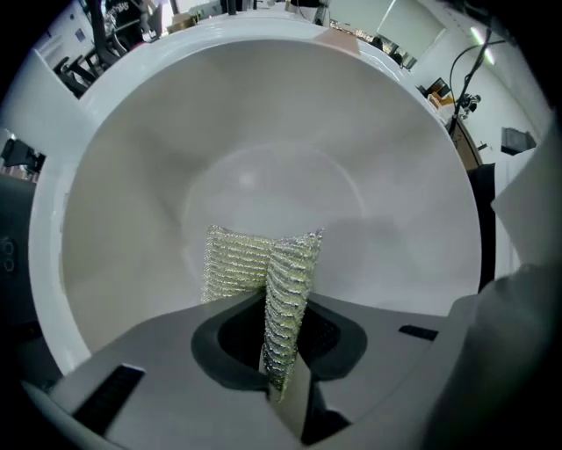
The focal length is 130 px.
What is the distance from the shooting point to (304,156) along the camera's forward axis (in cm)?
13.8

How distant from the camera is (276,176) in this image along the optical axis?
0.452 ft

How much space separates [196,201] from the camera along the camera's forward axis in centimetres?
13.7

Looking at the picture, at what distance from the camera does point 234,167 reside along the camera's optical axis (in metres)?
0.137

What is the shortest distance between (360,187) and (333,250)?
3.21 inches

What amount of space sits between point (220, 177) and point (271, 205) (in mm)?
66

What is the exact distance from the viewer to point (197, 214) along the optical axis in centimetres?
13.8

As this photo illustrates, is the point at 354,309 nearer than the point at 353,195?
Yes

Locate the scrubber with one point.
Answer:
[258,264]

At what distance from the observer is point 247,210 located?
0.451ft

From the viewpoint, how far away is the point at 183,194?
5.32 inches

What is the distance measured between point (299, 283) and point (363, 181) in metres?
0.144

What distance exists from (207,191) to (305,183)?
109 mm

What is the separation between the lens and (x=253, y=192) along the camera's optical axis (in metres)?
0.138

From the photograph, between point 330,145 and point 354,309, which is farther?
point 330,145

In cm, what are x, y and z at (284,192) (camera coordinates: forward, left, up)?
(13.9, -0.8, 3.5)

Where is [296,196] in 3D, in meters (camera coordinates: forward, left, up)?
(0.139, -0.020, 0.031)
